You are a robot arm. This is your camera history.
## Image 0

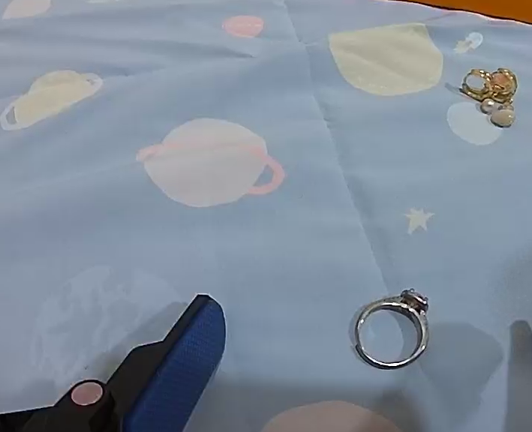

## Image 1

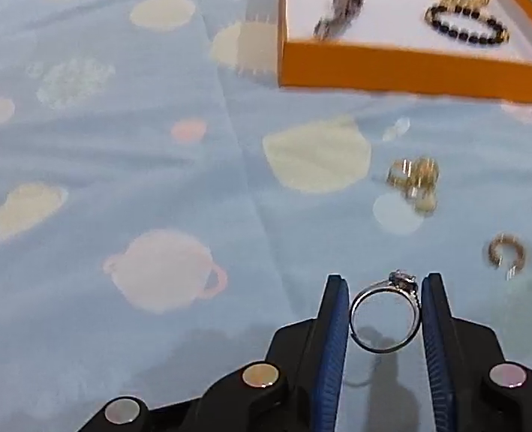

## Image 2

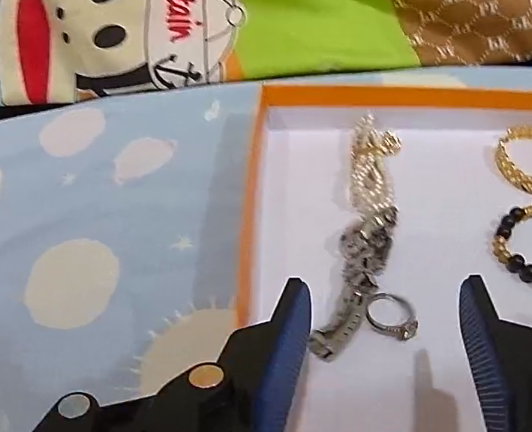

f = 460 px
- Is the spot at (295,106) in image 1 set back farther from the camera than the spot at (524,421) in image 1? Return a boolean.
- True
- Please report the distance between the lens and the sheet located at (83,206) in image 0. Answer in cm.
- 14.6 cm
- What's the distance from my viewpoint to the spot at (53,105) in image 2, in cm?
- 33.9 cm
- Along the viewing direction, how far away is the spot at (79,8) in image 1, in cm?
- 31.0 cm
